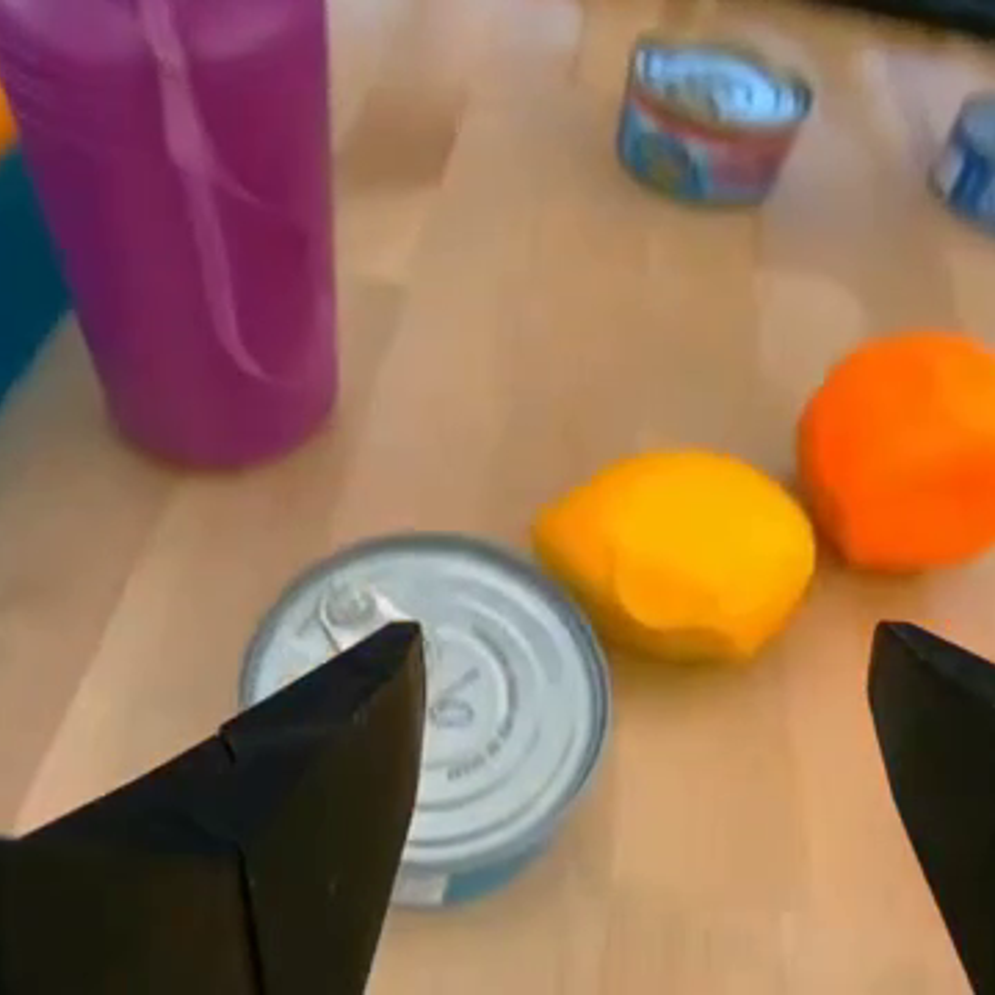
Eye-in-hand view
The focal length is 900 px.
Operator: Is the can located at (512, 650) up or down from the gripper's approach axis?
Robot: down
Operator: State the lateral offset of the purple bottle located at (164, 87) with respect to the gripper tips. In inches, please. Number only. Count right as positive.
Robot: -3.5
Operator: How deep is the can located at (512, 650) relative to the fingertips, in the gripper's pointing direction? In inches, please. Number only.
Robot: 3.9
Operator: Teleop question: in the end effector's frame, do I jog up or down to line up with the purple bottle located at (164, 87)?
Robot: up
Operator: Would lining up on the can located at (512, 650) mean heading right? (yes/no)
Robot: no
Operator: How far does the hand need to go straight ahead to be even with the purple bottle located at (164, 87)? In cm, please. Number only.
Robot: 10.0
